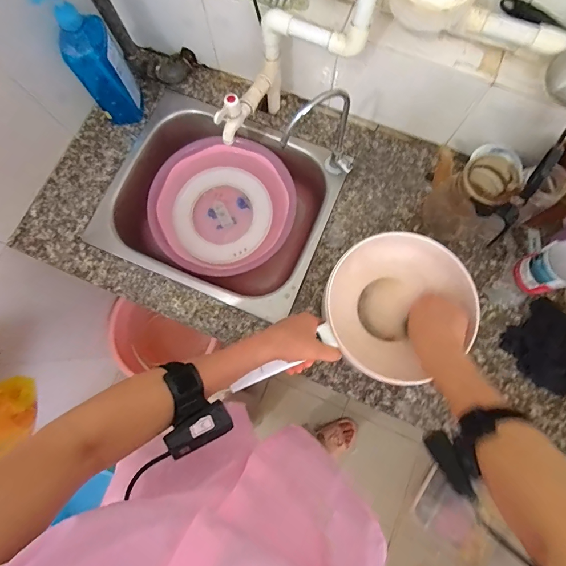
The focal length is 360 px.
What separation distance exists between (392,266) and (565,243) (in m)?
0.25

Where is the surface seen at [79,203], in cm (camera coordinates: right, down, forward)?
(-40.1, -15.9, 69.9)

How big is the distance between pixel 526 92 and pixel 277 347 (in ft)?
1.82

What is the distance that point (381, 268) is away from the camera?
0.61m

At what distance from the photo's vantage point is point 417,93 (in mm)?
619

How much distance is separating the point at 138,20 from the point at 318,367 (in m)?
0.78

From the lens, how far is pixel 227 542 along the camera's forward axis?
21.3 cm

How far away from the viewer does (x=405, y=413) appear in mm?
623

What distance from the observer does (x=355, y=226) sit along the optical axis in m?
0.68

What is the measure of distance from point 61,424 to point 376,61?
682 millimetres

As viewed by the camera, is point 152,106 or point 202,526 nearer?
point 202,526

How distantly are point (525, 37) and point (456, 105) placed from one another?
5.95 inches

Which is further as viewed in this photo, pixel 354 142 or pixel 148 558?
pixel 354 142

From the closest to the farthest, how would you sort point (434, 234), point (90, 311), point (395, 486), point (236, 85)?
point (434, 234) < point (236, 85) < point (90, 311) < point (395, 486)

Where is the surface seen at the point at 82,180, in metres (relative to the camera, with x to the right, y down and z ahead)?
(-0.402, -0.209, 0.710)

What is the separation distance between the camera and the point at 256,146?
29.67 inches

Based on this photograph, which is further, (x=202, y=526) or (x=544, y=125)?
(x=544, y=125)

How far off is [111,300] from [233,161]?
2.141 feet

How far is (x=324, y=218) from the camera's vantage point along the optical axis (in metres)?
0.69

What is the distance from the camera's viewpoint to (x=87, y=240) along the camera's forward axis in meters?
0.69

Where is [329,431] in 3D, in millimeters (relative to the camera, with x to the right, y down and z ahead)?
(173, 538, 1353)

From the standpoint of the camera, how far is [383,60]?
588mm

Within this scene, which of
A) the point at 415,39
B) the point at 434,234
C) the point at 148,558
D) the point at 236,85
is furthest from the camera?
the point at 236,85
